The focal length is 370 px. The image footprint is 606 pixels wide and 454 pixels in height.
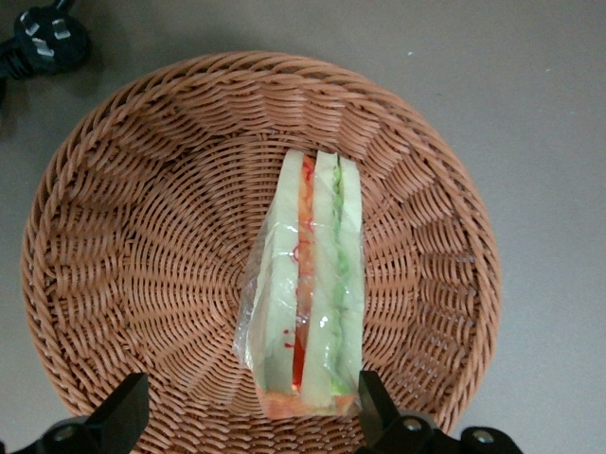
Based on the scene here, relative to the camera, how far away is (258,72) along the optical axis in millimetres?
198

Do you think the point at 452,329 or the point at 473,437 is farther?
the point at 452,329

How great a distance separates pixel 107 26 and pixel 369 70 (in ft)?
0.59

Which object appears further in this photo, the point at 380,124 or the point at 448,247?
the point at 448,247

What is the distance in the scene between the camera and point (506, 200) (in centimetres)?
25.8

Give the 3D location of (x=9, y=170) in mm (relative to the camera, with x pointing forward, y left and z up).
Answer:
(272, 220, 45)

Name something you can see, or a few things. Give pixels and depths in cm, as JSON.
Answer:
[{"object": "sandwich", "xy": [312, 284], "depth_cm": 17.7}, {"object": "black plug", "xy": [46, 39], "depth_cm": 22.7}, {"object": "basket", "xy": [141, 235], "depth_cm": 26.2}]

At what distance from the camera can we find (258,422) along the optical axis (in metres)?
0.28

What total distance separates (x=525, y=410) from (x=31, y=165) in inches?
16.68

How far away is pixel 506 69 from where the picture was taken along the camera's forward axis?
24.2cm

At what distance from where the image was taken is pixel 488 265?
0.707ft

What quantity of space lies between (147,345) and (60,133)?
0.17 meters

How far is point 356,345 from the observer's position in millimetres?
167

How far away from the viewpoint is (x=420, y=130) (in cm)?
20.1

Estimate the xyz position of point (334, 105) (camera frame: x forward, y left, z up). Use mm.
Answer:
(209, -17, 72)

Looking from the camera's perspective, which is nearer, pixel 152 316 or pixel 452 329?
pixel 452 329

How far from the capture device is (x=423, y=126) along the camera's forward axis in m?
0.20
